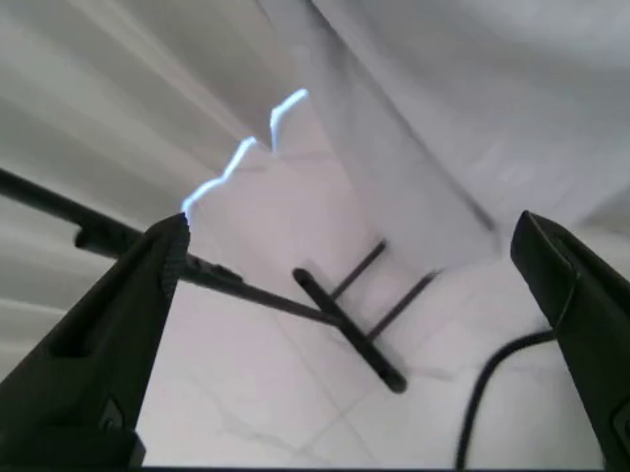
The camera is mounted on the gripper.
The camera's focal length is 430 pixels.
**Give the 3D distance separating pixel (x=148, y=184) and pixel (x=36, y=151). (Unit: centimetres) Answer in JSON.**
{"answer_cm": 33}

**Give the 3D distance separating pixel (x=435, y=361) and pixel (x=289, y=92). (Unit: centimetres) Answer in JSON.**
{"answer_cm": 88}

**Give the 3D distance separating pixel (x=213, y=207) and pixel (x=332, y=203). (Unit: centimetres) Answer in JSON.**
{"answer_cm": 41}

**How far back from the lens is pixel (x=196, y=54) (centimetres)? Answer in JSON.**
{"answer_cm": 104}

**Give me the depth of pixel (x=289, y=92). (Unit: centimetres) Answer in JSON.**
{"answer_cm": 132}

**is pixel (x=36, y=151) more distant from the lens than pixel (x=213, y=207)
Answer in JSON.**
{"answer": false}

